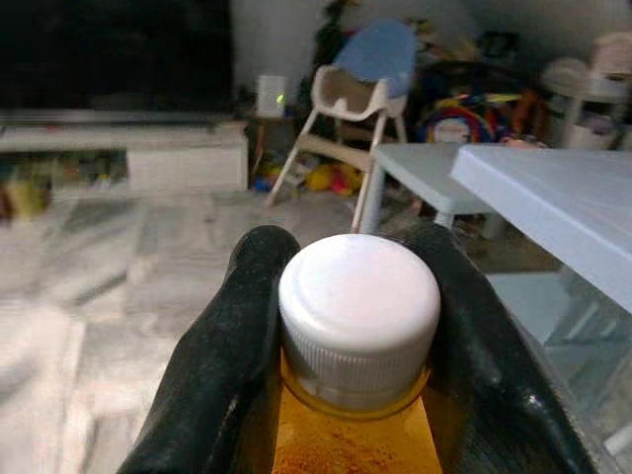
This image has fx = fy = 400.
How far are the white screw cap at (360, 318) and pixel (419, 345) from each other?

0.4 inches.

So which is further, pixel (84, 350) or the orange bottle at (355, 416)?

Pixel (84, 350).

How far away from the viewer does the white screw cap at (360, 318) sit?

2.4 inches.

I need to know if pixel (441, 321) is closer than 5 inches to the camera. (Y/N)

Y.

